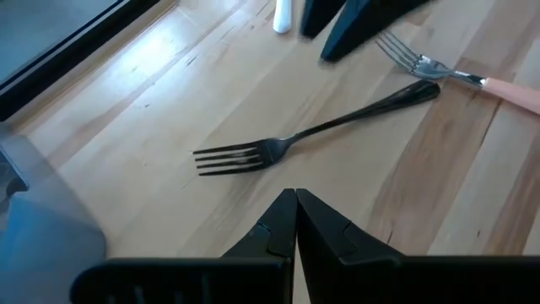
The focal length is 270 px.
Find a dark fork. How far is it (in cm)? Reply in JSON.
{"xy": [251, 156], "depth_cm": 21.8}
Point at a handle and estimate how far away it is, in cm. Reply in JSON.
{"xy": [521, 96], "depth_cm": 20.7}
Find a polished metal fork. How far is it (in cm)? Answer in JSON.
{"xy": [428, 68], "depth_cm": 23.8}
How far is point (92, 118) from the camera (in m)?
0.254
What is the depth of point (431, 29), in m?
0.261
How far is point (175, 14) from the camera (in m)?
0.315
